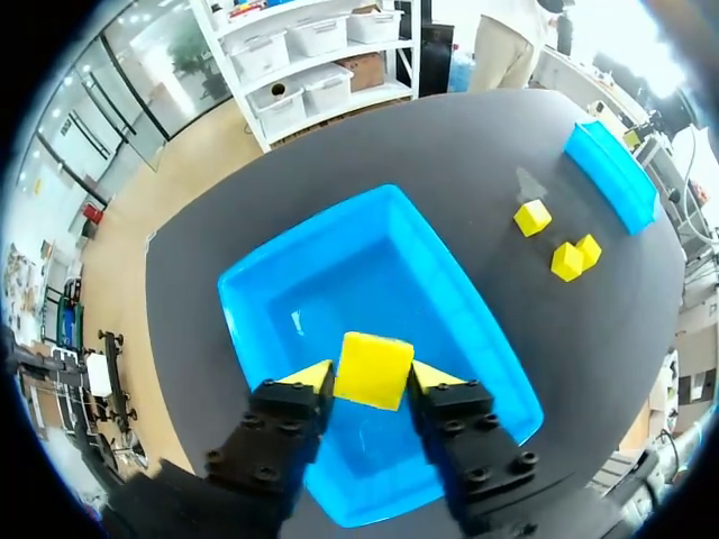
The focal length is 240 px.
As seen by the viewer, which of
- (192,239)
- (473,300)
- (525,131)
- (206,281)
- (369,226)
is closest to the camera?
(473,300)

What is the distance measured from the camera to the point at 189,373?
20.7 centimetres

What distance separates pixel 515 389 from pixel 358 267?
0.585ft

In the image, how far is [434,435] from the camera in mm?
65

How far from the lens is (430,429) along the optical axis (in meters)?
0.070

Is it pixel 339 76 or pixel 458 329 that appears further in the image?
pixel 339 76

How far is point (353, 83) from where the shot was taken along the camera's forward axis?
1.189 m

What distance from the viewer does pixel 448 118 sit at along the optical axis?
0.317 meters

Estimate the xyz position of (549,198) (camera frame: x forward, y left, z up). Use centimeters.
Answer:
(25.4, -25.8, 11.0)

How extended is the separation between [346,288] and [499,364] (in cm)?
15.3

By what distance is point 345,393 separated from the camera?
10.4 centimetres

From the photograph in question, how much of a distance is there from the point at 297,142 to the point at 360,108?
54.46 inches

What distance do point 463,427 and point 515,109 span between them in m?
0.555

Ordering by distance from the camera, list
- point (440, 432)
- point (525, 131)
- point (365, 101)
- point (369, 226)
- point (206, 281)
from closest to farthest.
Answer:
point (440, 432), point (369, 226), point (206, 281), point (525, 131), point (365, 101)

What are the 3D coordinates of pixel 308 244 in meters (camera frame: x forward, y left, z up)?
(0.190, 0.051, 0.025)

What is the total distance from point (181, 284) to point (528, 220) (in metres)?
0.443

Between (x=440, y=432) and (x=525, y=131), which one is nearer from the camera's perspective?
(x=440, y=432)

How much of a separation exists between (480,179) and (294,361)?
12.02 inches

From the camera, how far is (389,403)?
10.2cm

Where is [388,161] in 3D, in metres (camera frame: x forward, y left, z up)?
(0.285, -0.023, 0.149)

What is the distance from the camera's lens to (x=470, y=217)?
0.249 meters

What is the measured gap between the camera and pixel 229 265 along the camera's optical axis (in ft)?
0.821
